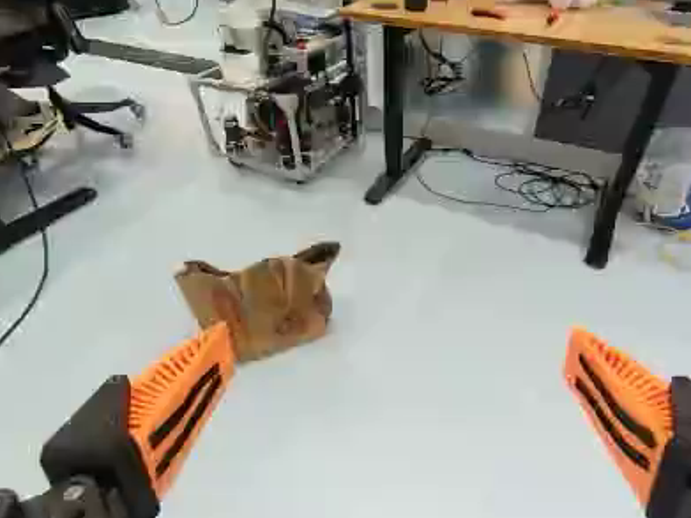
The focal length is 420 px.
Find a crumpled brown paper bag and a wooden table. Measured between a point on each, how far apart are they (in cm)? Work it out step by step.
Crumpled brown paper bag: pixel (269, 301), depth ≈ 109.0 cm
Wooden table: pixel (585, 25), depth ≈ 122.9 cm
Offset in the image plane ≈ 118.0 cm
Depth offset = 122.9 - 109.0 = 13.9 cm
Distance = √(offset in the image plane² + depth offset²) = √(118.0² + 13.9²) = 118.8 cm
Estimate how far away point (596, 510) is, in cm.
89.0
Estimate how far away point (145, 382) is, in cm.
13.9
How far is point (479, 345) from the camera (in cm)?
119.7
